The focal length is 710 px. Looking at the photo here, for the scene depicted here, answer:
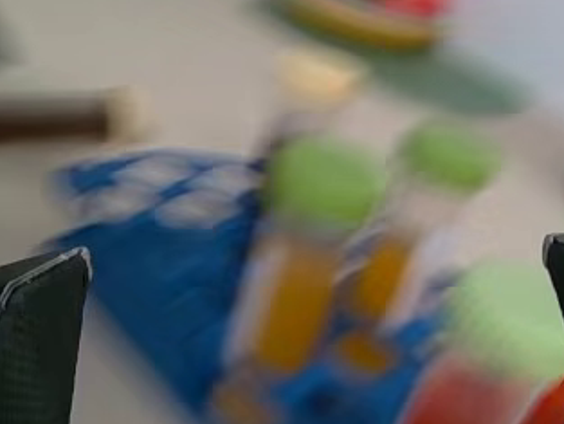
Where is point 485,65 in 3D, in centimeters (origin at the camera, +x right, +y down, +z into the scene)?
(22.2, -15.9, 79.7)

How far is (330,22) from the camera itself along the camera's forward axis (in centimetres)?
74.7

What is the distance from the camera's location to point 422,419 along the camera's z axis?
0.631 feet

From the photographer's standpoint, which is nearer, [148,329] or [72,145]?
[148,329]

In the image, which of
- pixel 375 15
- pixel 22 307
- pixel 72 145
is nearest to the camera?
pixel 22 307

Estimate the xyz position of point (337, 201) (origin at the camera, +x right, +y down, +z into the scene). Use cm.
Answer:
(1.6, -0.3, 20.3)

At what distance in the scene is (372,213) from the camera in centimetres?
21.0

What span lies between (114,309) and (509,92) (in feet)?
1.973

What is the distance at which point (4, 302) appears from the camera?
0.074 meters

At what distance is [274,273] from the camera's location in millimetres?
219

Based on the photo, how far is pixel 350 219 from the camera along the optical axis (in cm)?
20.6

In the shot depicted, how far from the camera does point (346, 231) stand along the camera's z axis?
0.685 ft

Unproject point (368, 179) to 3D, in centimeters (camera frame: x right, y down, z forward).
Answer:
(2.5, -0.9, 21.3)

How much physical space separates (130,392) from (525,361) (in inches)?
6.30

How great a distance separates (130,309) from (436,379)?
13.2cm

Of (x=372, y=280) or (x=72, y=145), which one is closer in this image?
(x=372, y=280)

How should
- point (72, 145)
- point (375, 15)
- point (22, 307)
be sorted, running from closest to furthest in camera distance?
point (22, 307) → point (72, 145) → point (375, 15)

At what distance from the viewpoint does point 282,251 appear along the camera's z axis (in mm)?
214

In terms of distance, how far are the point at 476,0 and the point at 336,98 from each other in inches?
22.46

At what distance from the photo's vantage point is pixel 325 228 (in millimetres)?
206

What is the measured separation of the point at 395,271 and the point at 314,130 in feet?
0.221

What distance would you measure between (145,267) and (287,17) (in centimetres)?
57.4
